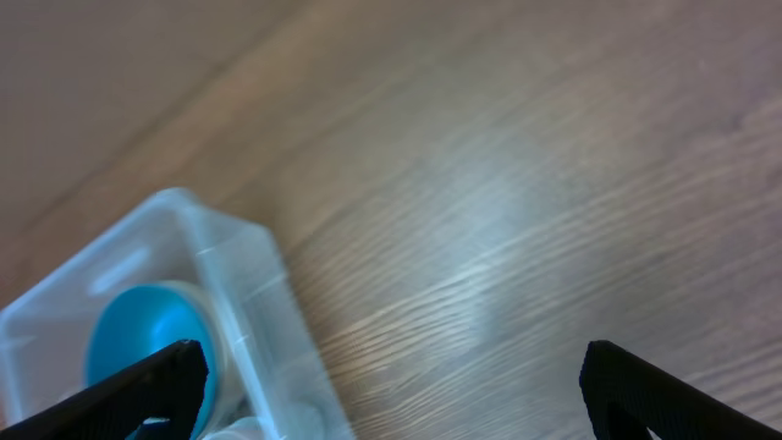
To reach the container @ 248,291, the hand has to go left.
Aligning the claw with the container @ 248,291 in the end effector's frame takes 16.3 centimetres left and 19.7 centimetres down.
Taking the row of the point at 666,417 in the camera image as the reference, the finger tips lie above it.
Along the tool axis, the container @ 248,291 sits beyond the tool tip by 31.0 centimetres.
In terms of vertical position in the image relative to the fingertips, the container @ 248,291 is further up.
